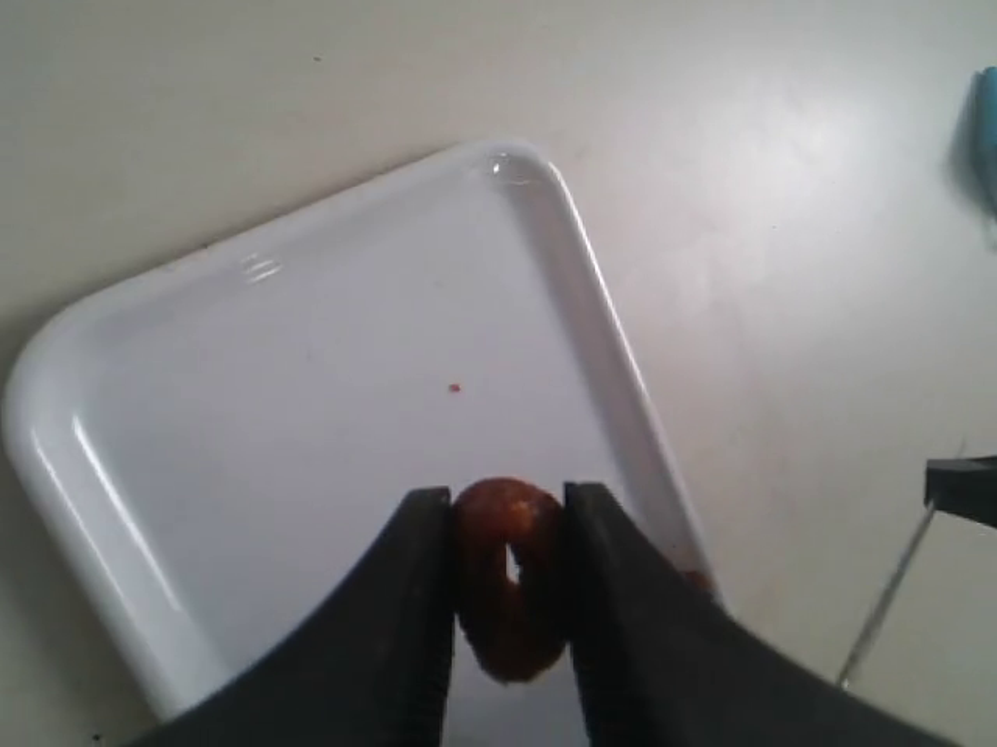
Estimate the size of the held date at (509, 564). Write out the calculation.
Actual size ≈ 2.8 cm
Edge pixels: (506, 476), (514, 681)
Apparent size = sqrt((514 - 506)^2 + (681 - 476)^2) = 205 px
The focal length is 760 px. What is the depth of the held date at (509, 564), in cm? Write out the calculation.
Depth = focal length * actual size / apparent size = 760 * 2.8 / 205 = 10.4 cm
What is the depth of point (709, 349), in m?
0.345
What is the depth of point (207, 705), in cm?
6.6
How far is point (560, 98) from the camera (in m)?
0.300
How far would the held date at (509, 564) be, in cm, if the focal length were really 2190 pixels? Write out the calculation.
Depth = focal length * actual size / apparent size = 2190 * 2.8 / 205 = 29.9 cm
